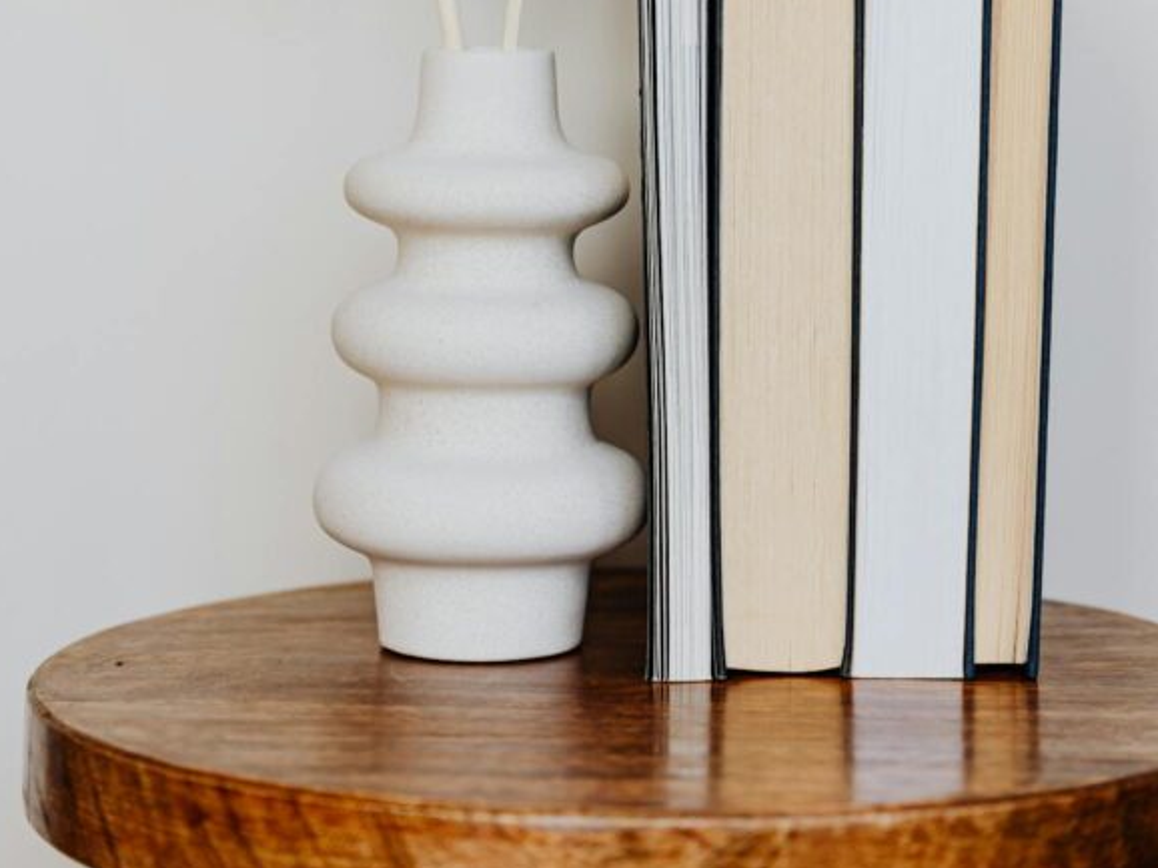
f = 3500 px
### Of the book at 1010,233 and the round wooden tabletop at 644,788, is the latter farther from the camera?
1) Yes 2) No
2

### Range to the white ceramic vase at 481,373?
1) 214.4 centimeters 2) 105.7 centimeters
2

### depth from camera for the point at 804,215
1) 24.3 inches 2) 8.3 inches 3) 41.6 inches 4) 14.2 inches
3

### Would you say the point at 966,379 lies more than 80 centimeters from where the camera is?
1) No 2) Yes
2

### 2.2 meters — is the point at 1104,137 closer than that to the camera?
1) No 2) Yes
2

